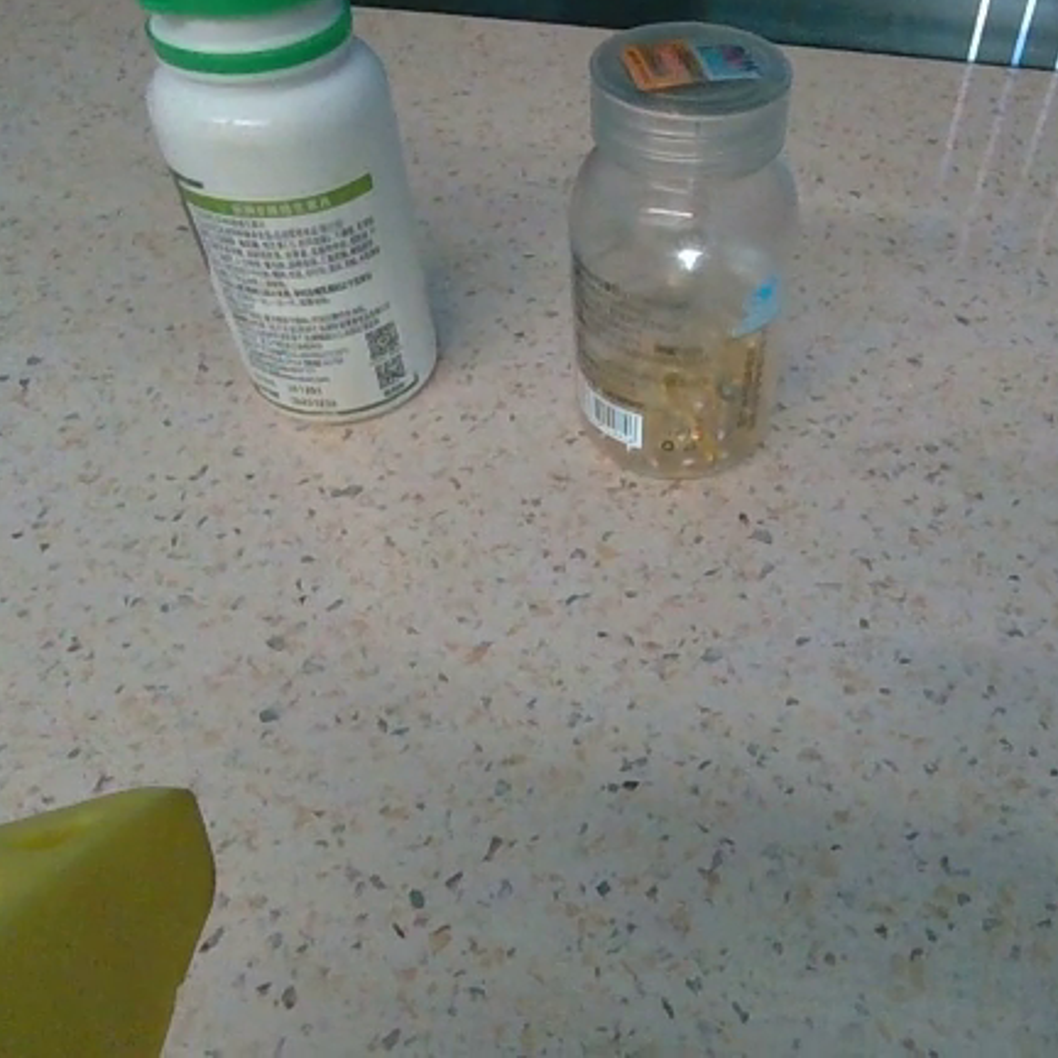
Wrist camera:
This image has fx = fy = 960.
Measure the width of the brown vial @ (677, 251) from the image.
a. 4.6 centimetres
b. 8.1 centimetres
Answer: a
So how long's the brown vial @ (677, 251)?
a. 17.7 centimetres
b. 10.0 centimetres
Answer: b
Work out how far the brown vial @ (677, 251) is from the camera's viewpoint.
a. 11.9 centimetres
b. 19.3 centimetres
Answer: b
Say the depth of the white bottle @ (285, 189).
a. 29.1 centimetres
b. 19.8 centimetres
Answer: b
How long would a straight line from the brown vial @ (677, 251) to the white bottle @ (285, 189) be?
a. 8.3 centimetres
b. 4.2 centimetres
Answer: a
